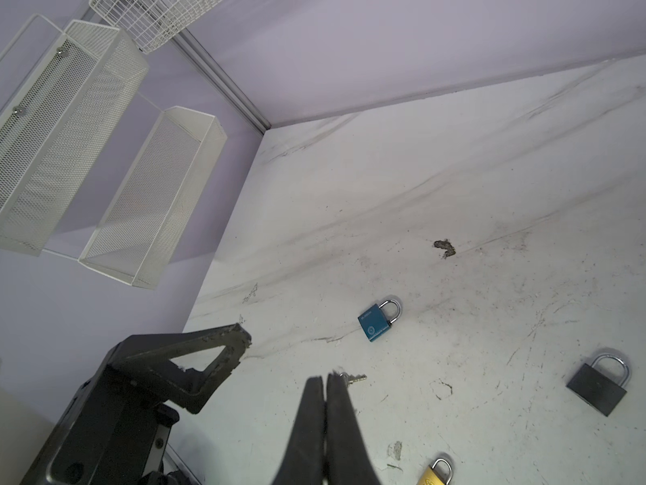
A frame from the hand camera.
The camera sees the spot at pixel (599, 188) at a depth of 32 cm.
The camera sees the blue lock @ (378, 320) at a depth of 38 cm.
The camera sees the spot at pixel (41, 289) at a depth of 47 cm.
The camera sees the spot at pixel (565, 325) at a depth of 29 cm.
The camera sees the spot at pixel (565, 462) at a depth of 26 cm.
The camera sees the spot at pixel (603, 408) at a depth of 25 cm.
